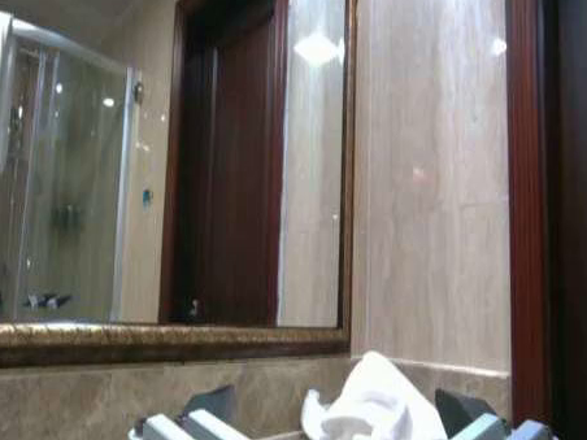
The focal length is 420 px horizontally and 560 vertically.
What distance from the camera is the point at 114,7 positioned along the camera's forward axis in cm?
241.3

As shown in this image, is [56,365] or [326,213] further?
[326,213]

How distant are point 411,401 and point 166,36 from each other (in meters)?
1.84

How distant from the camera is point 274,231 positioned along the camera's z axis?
4.684 feet

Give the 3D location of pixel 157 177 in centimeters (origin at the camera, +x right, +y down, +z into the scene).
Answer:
(-63.5, -14.6, 204.6)

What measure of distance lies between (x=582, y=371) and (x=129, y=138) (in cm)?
211.2

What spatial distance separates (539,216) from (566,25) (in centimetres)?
36.6

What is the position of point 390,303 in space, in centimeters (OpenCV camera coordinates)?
(25.1, 16.3, 109.2)

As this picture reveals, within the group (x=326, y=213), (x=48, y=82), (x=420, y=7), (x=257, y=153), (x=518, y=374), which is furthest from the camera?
(x=48, y=82)

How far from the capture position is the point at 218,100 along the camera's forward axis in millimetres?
1940

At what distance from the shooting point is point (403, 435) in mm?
663

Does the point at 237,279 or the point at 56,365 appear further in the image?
the point at 237,279

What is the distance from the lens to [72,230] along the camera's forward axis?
221.0cm

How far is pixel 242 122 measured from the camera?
1.79 m

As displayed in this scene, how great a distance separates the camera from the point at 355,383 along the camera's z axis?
0.81 metres

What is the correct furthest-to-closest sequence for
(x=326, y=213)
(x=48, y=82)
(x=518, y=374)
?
1. (x=48, y=82)
2. (x=326, y=213)
3. (x=518, y=374)

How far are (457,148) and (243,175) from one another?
3.062 feet

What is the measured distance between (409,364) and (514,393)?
0.25 metres

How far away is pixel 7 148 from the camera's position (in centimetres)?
199.2

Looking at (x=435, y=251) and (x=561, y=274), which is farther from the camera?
(x=435, y=251)

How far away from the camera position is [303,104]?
1419mm

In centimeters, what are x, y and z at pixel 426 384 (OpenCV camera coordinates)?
(31.0, 28.9, 96.5)

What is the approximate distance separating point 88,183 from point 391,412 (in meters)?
2.03
